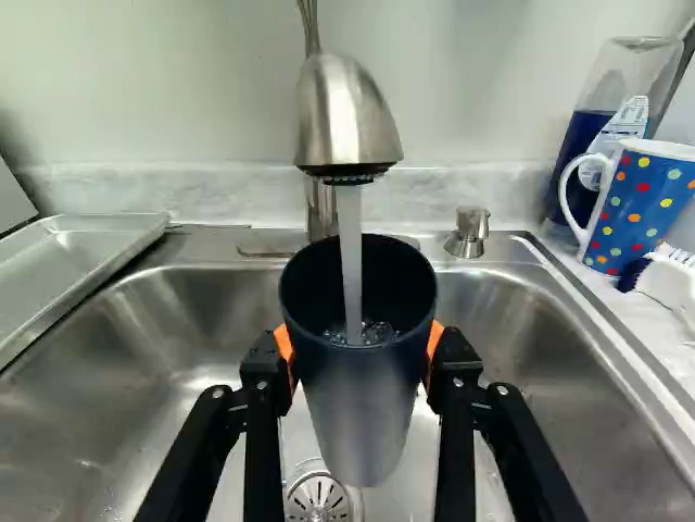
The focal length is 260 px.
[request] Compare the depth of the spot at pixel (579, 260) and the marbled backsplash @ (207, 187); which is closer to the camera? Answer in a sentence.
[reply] I'd say the spot at pixel (579, 260).
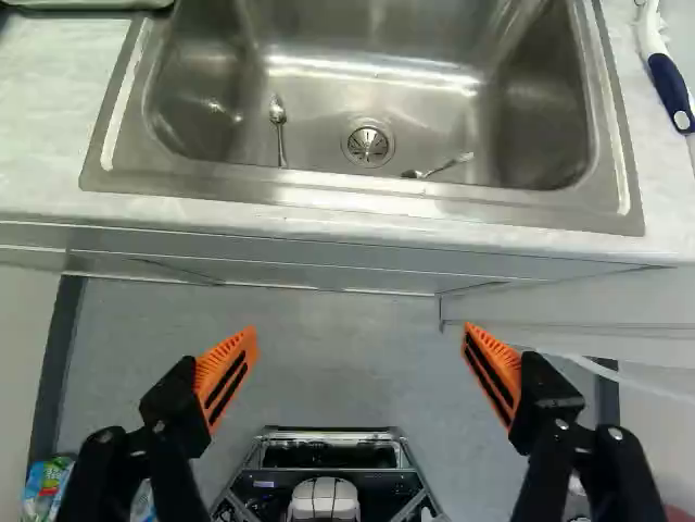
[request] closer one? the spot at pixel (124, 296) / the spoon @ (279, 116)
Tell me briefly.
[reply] the spoon @ (279, 116)
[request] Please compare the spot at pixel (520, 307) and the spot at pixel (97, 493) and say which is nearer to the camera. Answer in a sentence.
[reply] The spot at pixel (97, 493) is nearer the lens.
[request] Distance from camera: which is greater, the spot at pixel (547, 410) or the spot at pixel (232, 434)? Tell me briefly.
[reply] Probably the spot at pixel (232, 434).
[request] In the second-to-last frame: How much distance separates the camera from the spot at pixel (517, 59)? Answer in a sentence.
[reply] That's 33 centimeters.
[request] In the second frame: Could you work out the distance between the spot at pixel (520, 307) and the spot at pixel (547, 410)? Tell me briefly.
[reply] Straight line: 64 centimeters.
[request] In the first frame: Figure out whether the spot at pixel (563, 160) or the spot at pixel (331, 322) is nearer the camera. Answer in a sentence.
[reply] The spot at pixel (331, 322) is closer.
